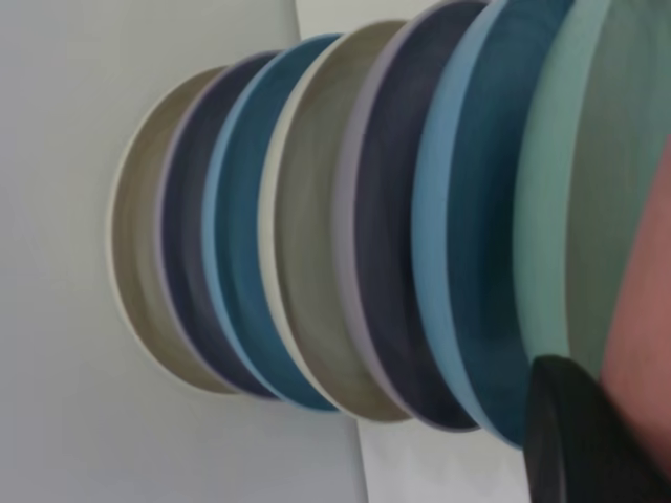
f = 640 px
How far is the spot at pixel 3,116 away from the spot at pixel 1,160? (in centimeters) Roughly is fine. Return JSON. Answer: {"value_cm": 2}
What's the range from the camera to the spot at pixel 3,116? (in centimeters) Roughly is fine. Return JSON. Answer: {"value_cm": 29}
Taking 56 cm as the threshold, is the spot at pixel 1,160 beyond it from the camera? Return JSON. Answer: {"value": false}
